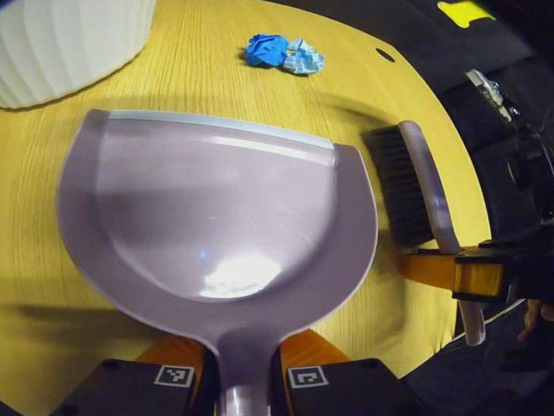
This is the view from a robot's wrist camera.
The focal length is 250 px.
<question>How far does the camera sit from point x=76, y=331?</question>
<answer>approx. 9.4 cm</answer>
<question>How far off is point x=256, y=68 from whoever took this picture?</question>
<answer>approx. 20.4 cm</answer>
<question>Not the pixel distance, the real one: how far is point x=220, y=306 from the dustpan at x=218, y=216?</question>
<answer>approx. 6.1 cm</answer>
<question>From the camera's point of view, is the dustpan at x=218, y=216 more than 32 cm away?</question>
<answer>no</answer>
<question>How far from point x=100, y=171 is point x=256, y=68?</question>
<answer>approx. 17.9 cm</answer>
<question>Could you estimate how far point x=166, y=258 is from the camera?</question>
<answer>approx. 12.5 cm</answer>
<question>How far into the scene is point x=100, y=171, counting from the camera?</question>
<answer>approx. 11.9 cm</answer>
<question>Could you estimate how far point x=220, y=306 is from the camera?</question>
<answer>approx. 12.1 cm</answer>
